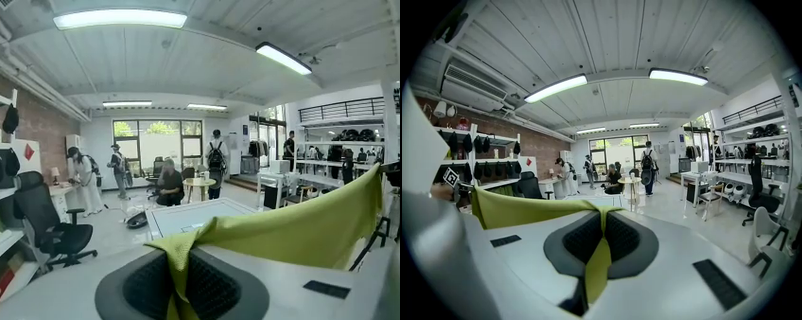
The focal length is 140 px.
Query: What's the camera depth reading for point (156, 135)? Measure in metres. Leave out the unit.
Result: 7.2
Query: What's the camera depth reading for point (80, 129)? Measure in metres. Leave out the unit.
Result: 5.6
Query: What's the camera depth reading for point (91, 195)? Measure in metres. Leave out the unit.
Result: 3.5
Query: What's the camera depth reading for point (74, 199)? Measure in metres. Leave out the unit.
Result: 3.1
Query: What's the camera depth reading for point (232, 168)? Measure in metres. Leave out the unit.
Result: 8.5
